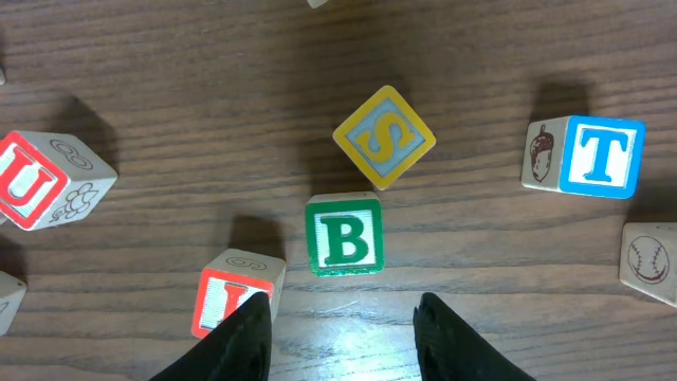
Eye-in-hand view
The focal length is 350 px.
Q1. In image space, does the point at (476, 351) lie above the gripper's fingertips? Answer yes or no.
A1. no

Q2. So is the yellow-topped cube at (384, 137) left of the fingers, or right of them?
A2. right

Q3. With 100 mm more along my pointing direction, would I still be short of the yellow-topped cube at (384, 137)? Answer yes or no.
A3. no

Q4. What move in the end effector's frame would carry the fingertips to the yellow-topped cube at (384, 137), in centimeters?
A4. 1.7 cm to the right / 3.3 cm up / 5.5 cm forward

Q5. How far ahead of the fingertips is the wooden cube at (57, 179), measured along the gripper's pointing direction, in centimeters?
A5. 5.2 cm

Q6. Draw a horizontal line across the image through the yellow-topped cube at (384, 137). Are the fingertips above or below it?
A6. below

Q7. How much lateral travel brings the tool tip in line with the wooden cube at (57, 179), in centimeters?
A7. 11.2 cm to the left

